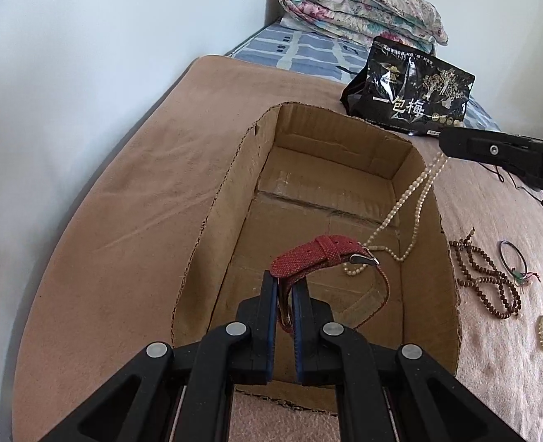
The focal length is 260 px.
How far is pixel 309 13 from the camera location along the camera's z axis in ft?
2.461

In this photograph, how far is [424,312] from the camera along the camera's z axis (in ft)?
0.544

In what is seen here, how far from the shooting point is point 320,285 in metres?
0.200

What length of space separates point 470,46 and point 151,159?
6.056 ft

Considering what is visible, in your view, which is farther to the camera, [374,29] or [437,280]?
[374,29]

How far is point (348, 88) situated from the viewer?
37.2cm

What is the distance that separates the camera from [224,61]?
0.424 metres

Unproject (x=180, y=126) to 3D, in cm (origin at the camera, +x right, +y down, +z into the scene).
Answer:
(-12.0, -12.2, 30.4)

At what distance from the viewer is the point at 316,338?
0.255ft

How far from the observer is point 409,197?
9.46 inches

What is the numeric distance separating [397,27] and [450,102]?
0.728m

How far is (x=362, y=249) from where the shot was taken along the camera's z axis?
11.2cm

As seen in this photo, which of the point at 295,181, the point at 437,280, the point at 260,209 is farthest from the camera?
the point at 295,181

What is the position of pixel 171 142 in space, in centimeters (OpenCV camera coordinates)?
(-12.2, -9.4, 28.4)

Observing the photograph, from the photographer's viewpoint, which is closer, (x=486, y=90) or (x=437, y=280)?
(x=437, y=280)

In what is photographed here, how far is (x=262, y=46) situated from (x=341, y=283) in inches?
27.97

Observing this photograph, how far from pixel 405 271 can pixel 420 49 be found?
1.099 metres
